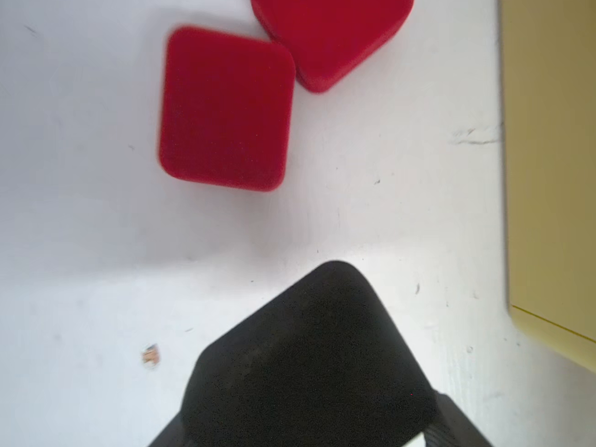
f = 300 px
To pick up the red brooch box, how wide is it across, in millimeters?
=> About 55 mm.
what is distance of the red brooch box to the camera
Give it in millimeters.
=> About 132 mm.
